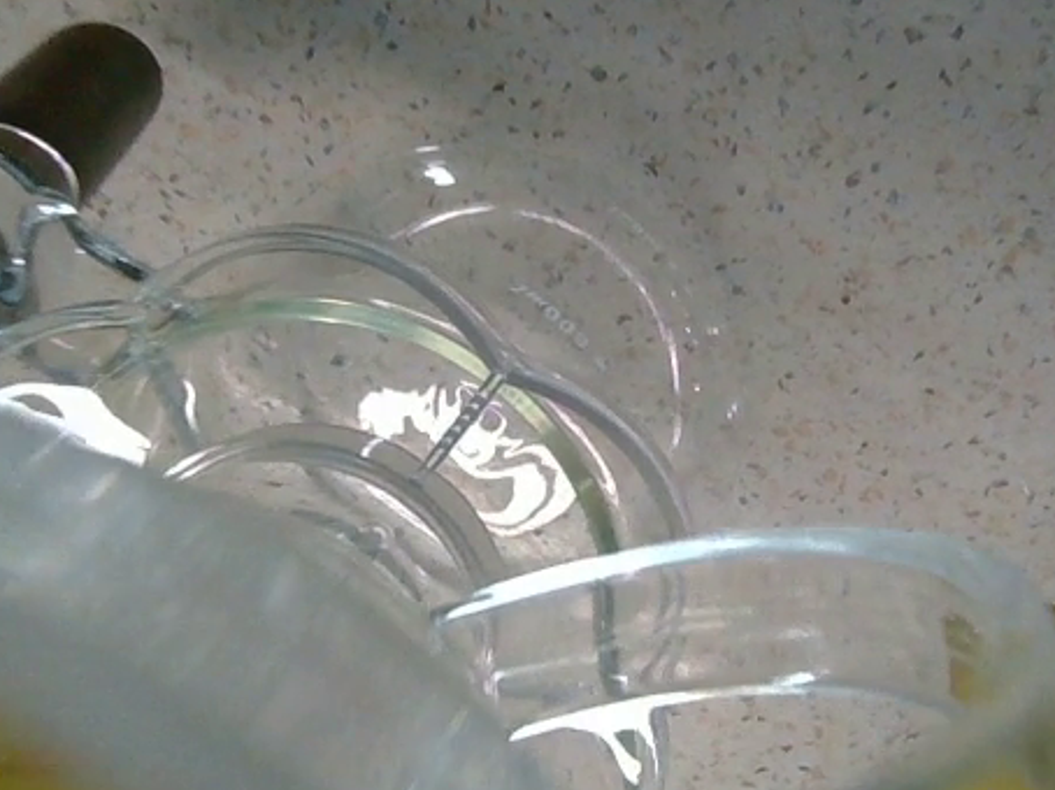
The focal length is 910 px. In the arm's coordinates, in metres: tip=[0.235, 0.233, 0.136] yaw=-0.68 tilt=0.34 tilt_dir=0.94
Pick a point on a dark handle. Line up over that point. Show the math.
Dark handle: pixel (61, 96)
Going straight down, the gripper lands at: (677, 397)
Offset right in the picture ≈ -0.097 m
Offset up in the picture ≈ 0.064 m
Picture right, in the arm's axes = (cos(yaw), sin(yaw)) = (cos(-0.68), sin(-0.68)) = (0.778, -0.629)
Picture up, in the arm's axes = (-sin(yaw), cos(yaw)) = (0.629, 0.778)
Move = offset right × picture right + offset up × picture up = -0.097 × (0.778, -0.629) + 0.064 × (0.629, 0.778) = (-0.035, 0.111) m
New position = tip + move = (0.235, 0.233) + (-0.035, 0.111) = (0.200, 0.344) m
Distance to move = √((-0.035)² + 0.111²) = 0.116 m
Already lined up (within 0.02 m)? 0.116 ≥ 0.02, so no
